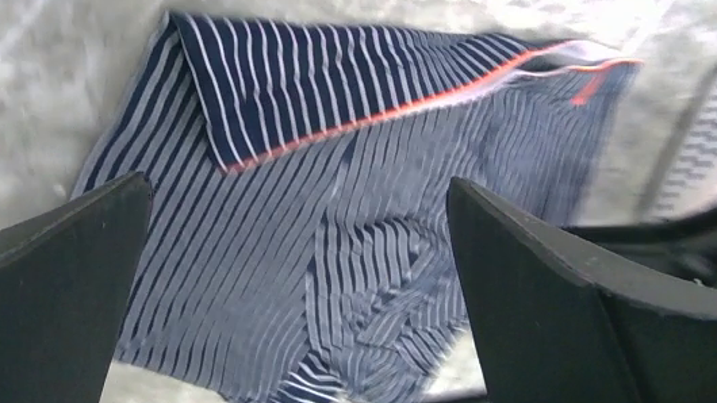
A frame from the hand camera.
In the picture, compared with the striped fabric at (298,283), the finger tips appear higher.
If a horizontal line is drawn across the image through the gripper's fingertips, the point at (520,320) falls below it.
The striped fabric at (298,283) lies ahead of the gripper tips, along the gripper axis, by 2.8 centimeters.
